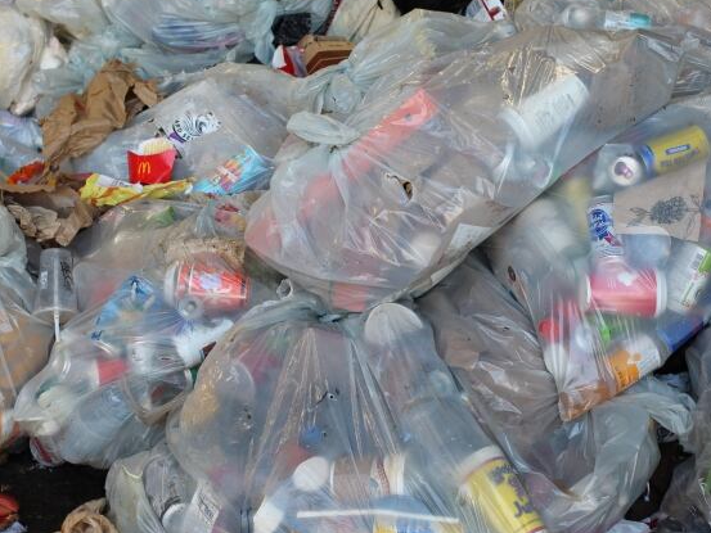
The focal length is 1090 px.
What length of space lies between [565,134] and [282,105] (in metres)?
0.95

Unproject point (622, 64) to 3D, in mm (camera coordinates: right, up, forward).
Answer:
(519, 392, 2098)

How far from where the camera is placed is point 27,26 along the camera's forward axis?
3044 mm

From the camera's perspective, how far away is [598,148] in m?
2.14

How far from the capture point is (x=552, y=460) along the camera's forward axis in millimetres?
2065

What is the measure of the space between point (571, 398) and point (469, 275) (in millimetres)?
370

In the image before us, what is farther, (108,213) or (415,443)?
(108,213)

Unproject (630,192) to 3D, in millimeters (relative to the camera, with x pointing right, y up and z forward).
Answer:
(532, 144, 2089)

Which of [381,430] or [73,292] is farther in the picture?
[73,292]

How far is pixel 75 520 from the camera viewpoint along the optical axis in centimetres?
216

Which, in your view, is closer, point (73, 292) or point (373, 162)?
point (373, 162)

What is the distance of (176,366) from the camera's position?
2.26 meters

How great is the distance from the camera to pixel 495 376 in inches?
81.7

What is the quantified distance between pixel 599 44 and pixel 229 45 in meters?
1.26

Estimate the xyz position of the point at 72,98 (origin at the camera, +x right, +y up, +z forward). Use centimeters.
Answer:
(-74, 44, 287)

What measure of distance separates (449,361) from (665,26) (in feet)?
3.09

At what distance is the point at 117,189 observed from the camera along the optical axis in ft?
8.65

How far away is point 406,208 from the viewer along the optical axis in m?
2.02

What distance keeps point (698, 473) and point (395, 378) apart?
598mm

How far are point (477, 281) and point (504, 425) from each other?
1.07ft

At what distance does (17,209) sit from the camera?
8.35 ft
